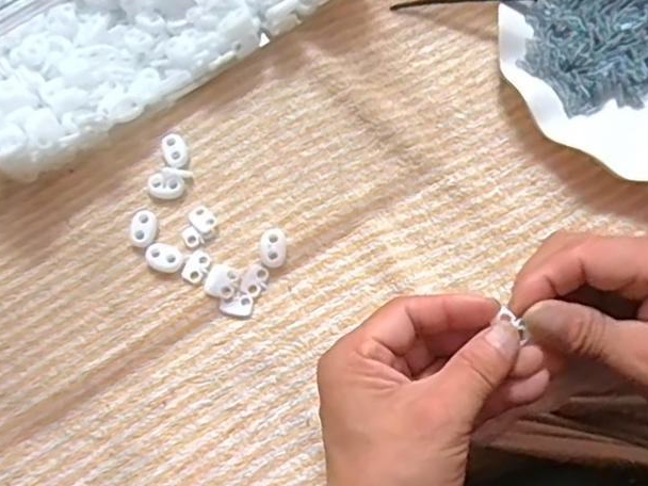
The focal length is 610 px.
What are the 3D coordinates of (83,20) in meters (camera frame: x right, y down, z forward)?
(-0.156, -0.144, 0.387)

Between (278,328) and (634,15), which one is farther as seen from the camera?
(634,15)

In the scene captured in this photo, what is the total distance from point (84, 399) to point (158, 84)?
192mm

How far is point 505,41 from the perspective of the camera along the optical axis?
366 mm

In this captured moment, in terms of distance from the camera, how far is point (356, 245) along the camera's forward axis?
35.1 cm

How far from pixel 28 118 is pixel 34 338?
0.419ft

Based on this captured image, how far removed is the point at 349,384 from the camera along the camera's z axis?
265 millimetres

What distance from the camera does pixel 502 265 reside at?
0.34m

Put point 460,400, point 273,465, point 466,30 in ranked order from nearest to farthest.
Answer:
point 460,400
point 273,465
point 466,30

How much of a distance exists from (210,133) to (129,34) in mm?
83

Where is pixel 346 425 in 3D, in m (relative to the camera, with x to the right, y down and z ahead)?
(0.010, 0.077, 0.256)

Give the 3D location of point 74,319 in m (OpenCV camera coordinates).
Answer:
(-0.145, 0.044, 0.346)

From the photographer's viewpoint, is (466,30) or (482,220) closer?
(482,220)

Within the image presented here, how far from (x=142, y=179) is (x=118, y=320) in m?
0.09

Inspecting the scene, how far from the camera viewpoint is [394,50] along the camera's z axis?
1.284 ft

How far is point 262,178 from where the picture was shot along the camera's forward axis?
368 mm

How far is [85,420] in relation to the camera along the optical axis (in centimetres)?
32.6

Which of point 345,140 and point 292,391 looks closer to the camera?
point 292,391

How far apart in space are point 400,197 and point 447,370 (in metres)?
0.13

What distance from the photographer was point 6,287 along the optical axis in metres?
0.35

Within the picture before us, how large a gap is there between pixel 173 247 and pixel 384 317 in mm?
139

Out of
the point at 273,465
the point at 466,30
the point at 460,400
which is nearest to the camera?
the point at 460,400

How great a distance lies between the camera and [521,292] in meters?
0.28
